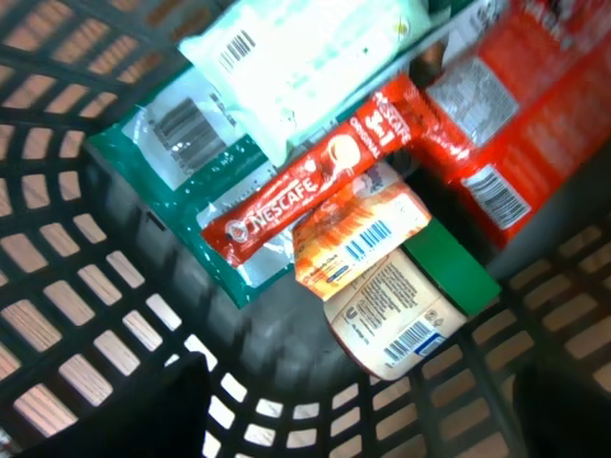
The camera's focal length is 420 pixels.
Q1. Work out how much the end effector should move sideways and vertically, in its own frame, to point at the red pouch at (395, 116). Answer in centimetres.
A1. Right by 2.0 centimetres; up by 2.9 centimetres.

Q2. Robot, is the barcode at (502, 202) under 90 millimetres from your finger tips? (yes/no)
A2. No.

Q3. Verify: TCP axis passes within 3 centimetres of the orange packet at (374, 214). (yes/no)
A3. Yes.

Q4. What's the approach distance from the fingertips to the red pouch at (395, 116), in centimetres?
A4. 15.4 centimetres.

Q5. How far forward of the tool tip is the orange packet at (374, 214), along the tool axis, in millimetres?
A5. 118 millimetres.

